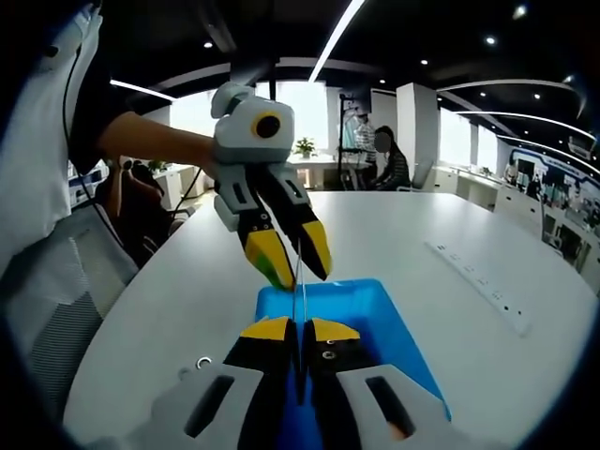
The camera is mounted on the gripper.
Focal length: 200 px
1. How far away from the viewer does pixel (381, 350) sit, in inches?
6.1 inches.
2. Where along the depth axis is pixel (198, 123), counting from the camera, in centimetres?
353.8 centimetres.
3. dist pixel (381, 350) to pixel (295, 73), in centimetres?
450.5 centimetres.
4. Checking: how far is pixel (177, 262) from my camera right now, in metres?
0.315 metres.
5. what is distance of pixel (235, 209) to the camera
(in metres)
0.150 metres.
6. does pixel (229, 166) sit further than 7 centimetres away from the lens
Yes.
